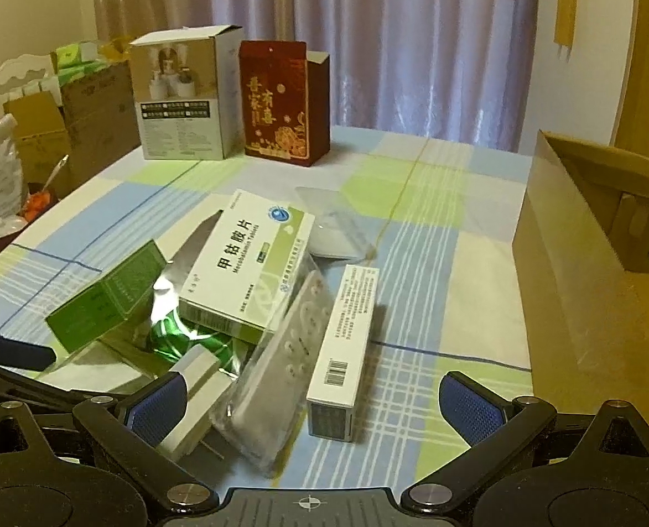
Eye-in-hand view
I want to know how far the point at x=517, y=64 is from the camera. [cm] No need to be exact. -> 120 cm
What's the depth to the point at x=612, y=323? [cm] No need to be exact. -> 16 cm
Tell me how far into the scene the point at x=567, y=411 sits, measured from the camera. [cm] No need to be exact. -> 19 cm
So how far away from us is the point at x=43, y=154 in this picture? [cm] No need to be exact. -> 99 cm
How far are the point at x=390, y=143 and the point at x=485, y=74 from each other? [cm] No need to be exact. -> 92 cm
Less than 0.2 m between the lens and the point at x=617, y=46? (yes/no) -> no
